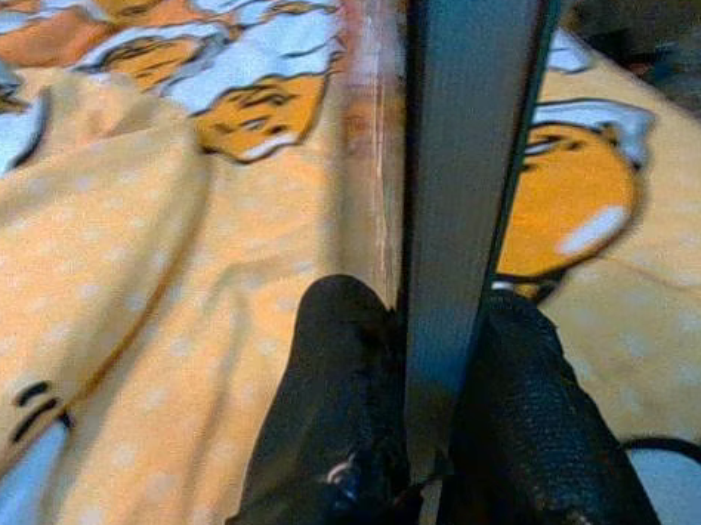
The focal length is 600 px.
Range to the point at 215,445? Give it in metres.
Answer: roughly 0.260 metres
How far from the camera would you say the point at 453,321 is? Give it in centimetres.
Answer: roughly 6.6 centimetres
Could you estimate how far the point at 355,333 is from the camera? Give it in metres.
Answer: roughly 0.073 metres
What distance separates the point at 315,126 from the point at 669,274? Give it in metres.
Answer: roughly 0.254 metres
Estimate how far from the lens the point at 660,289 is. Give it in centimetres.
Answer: roughly 28.2 centimetres
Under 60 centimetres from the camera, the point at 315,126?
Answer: yes
